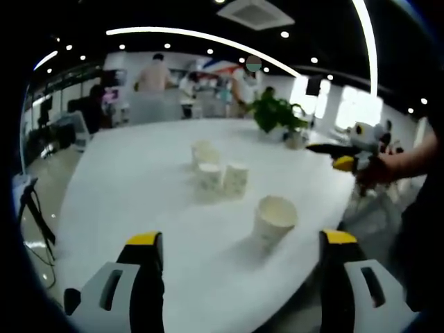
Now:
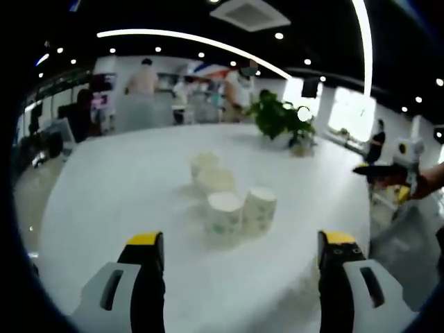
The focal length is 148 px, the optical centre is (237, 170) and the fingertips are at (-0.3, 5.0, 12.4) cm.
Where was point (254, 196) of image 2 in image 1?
[231, 167]
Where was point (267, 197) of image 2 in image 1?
[240, 167]
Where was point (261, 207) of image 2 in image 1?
[235, 174]
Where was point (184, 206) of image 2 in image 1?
[184, 184]
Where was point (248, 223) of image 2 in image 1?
[227, 187]
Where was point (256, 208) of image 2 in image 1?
[232, 175]
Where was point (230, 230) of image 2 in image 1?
[212, 187]
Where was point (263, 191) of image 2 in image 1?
[239, 164]
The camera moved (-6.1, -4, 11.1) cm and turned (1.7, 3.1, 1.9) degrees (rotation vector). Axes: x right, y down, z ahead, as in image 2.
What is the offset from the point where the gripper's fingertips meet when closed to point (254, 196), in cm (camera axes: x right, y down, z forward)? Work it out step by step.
Match in image 1: (231, 167)
Lens distortion: small
Corrected for the turn = (231, 167) rotated by (-1.7, -3.1, -1.9) degrees = (223, 172)
Shift in x = 223 - 254 = -31 px
Pixels from centre = 223 - 237 = -14 px
Depth = (focal length · move right - pixels from centre · move ahead) / shift = (148 · (-6.1) - (-14) · 11.1) / (-31) = (-902.8 - (-155.4)) / (-31) = -747.4 / (-31) = 24.1 cm
Right of the camera = (x - centre x) · depth / focal length = (254 - 237) · 24.1 / 148 = 2.8 cm
Down from the camera = (y - centre y) · depth / focal length = (196 - 170) · 24.1 / 148 = 4.2 cm
Offset = (right, down, depth) - fingertips = (2.8, 4.2, 24.1) - (-0.3, 5.0, 12.4) = (3.1, -0.8, 11.7) cm
Between the fingers? no
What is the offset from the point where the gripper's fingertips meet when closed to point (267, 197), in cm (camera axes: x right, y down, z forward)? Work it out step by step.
Match in image 1: (240, 167)
Lens distortion: small
Corrected for the turn = (240, 167) rotated by (-1.7, -3.1, -1.9) degrees = (232, 171)
Shift in x = 232 - 267 = -35 px
Pixels from centre = 232 - 237 = -5 px
Depth = (focal length · move right - pixels from centre · move ahead) / shift = (148 · (-6.1) - (-5) · 11.1) / (-35) = (-902.8 - (-55.5)) / (-35) = -847.3 / (-35) = 24.2 cm
Right of the camera = (x - centre x) · depth / focal length = (267 - 237) · 24.2 / 148 = 4.9 cm
Down from the camera = (y - centre y) · depth / focal length = (197 - 170) · 24.2 / 148 = 4.4 cm
Offset = (right, down, depth) - fingertips = (4.9, 4.4, 24.2) - (-0.3, 5.0, 12.4) = (5.2, -0.6, 11.8) cm
Between the fingers? no
